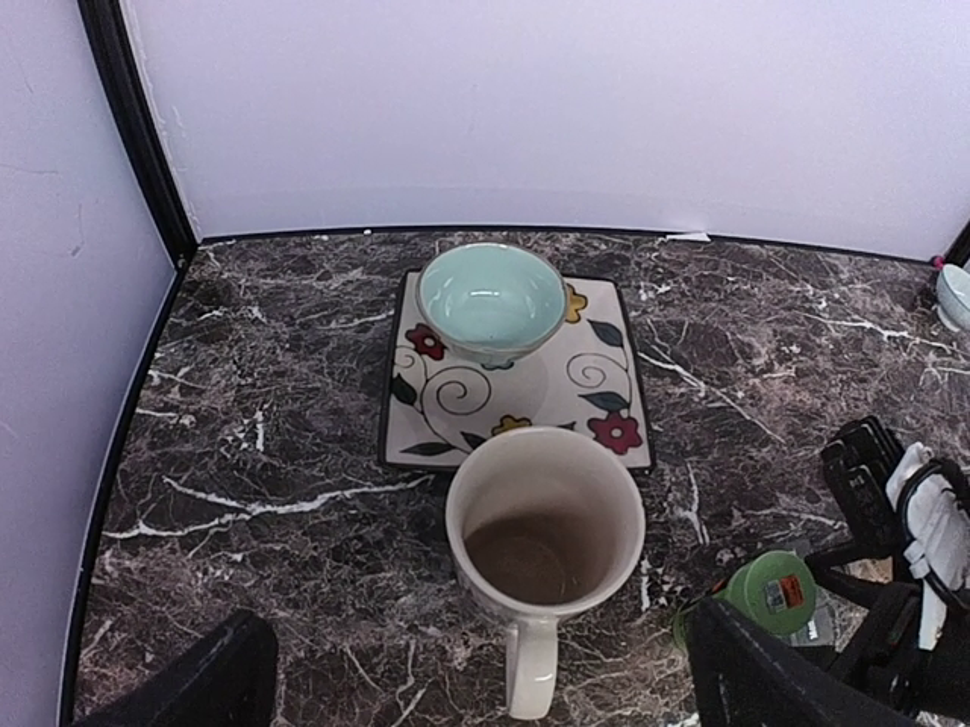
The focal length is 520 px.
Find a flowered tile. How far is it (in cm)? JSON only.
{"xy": [446, 402], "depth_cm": 41.3}
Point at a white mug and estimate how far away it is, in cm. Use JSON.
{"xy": [543, 511], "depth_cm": 30.6}
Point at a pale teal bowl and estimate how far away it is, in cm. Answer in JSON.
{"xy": [493, 299], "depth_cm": 43.8}
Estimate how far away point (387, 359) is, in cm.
42.8
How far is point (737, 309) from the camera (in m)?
0.507
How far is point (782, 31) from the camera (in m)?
0.394
